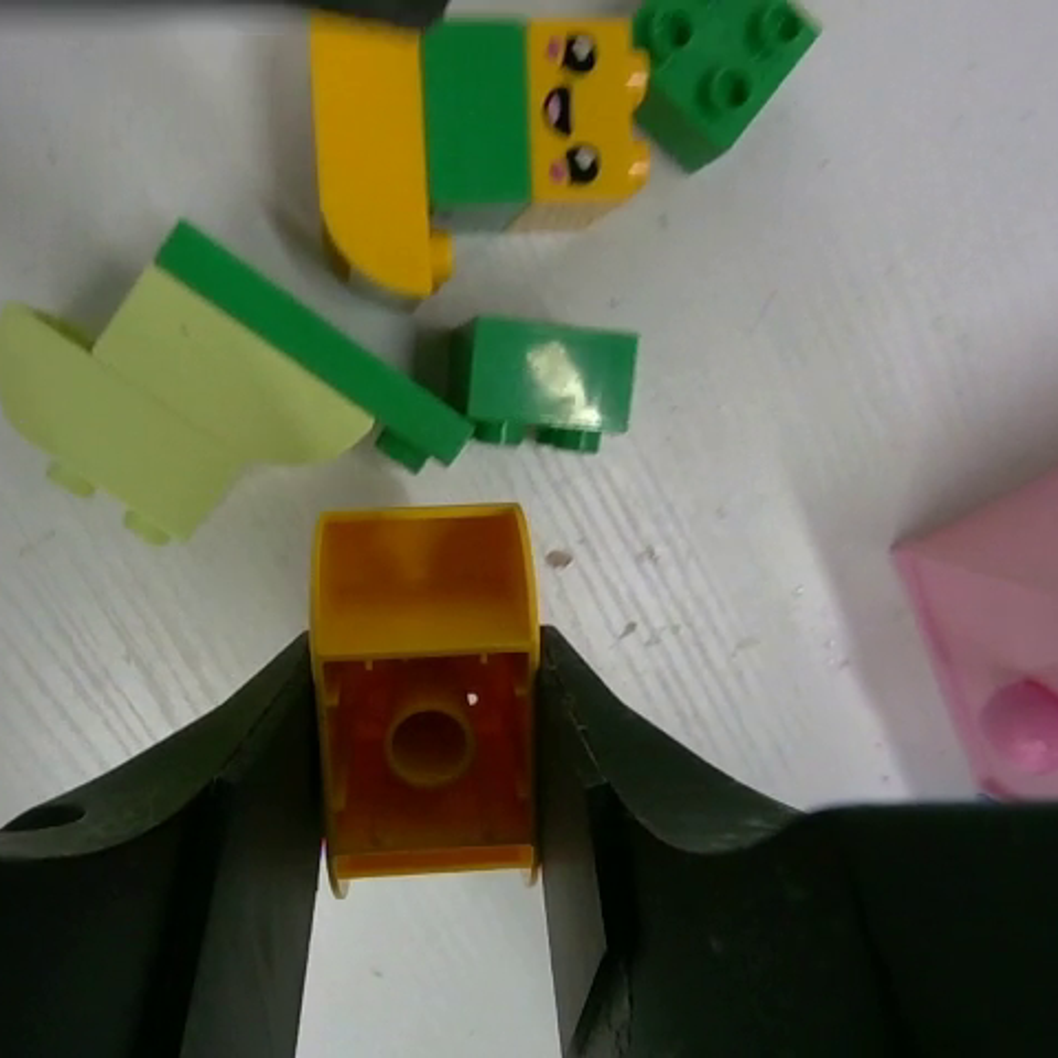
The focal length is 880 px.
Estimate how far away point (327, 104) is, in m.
0.150
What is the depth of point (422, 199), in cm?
15.5
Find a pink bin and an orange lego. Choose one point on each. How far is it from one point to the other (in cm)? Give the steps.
Pink bin: pixel (1037, 594), depth ~ 16.9 cm
Orange lego: pixel (424, 611), depth ~ 13.4 cm
Offset across the image ~ 11.8 cm
Depth offset = 16.9 - 13.4 = 3.5 cm
Distance = sqrt(offset across the image**2 + depth offset**2) = sqrt(11.8**2 + 3.5**2) = 12.3 cm
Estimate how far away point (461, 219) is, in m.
0.167
